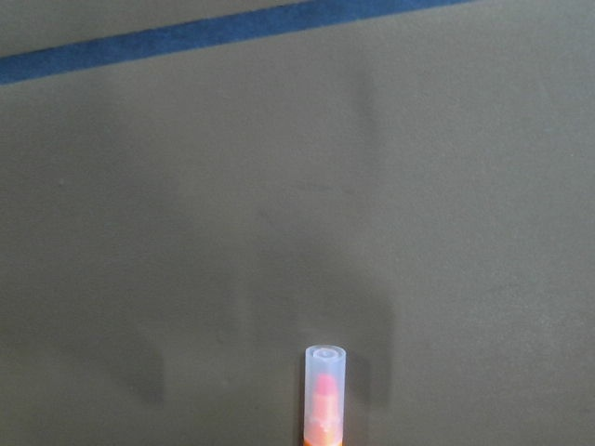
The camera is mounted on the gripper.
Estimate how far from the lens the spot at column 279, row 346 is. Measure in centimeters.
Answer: Around 17.5 cm
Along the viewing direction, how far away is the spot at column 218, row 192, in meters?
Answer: Around 0.169 m
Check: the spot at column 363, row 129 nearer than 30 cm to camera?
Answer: Yes
